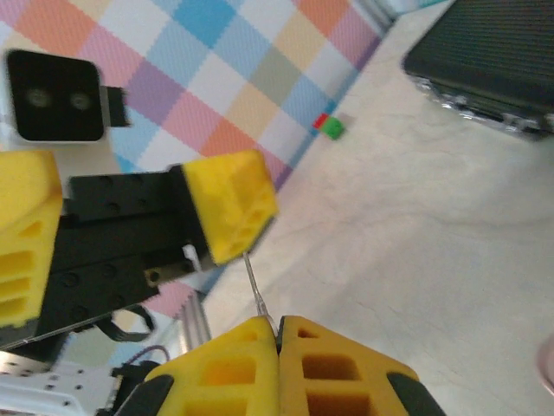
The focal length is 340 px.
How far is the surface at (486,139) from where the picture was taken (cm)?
Somewhere near 36.1 centimeters.

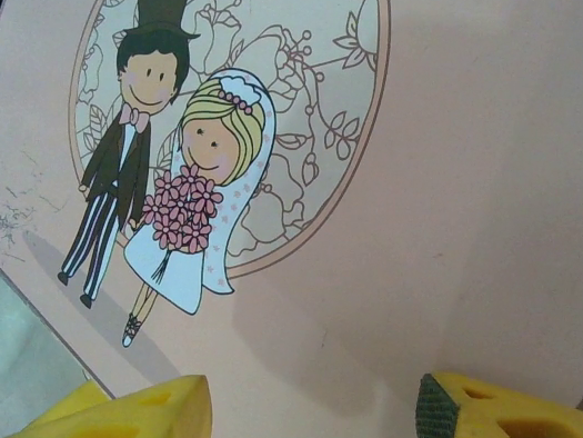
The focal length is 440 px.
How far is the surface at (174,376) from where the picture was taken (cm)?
Somewhere near 13.0 centimeters.

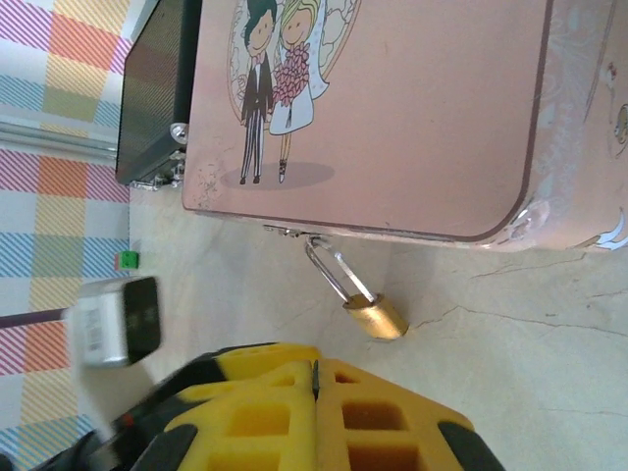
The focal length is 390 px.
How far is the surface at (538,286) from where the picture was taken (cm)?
Somewhere near 16.4 centimeters.

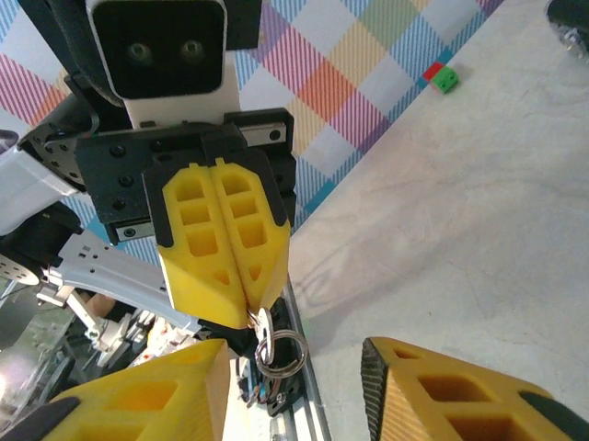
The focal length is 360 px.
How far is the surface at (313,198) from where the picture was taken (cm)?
Somewhere near 81.2 centimeters.

